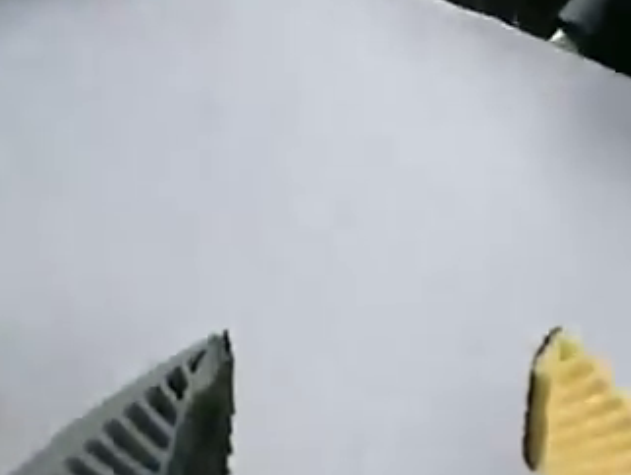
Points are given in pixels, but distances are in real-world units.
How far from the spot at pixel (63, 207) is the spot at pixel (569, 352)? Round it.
They're about 26 centimeters apart.

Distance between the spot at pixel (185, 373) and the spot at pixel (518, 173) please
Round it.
I get 30 centimeters.

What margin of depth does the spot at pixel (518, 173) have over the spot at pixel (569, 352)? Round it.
The gap is 28 centimeters.

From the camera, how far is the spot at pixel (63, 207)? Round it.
The camera is 33 centimeters from the spot at pixel (63, 207).

